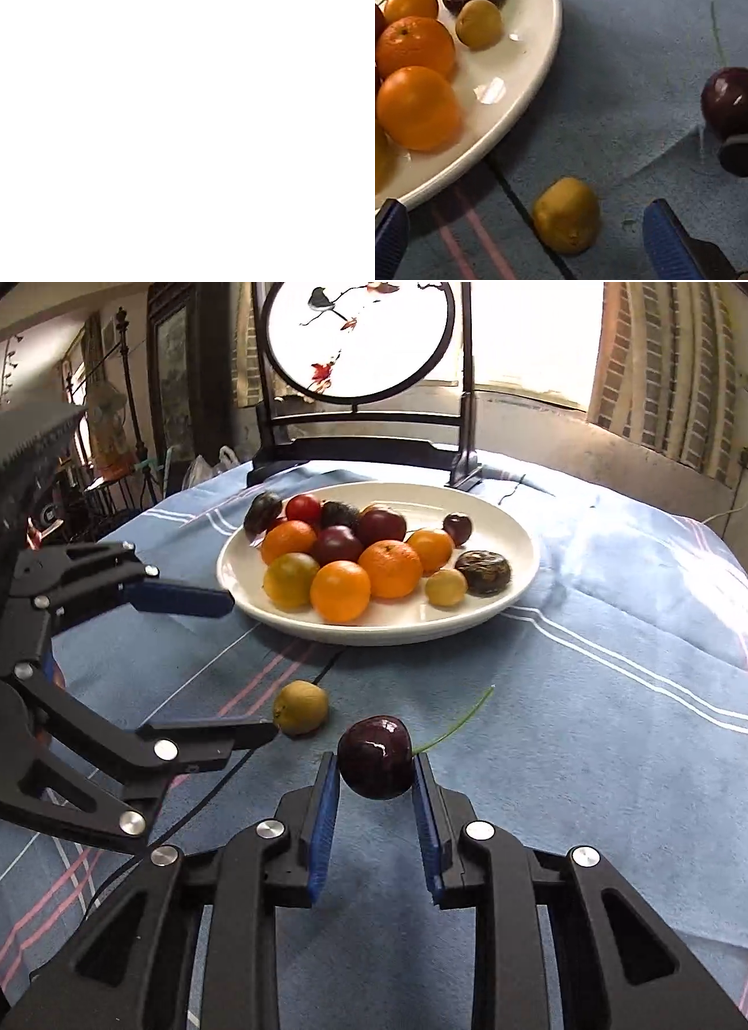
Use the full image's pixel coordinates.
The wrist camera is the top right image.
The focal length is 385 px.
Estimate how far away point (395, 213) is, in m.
0.105
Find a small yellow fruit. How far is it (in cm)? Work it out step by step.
Location: (566, 214)
Edge pixels: (543, 243), (594, 192)
Size in pixels = sqrt((594 - 543)^2 + (243 - 192)^2) = 72 px
Physical size: about 2.7 cm
Depth = focal length * physical size / size in pixels = 385 * 2.7 / 72 = 14.4 cm
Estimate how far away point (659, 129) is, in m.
0.171
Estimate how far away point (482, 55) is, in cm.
21.9
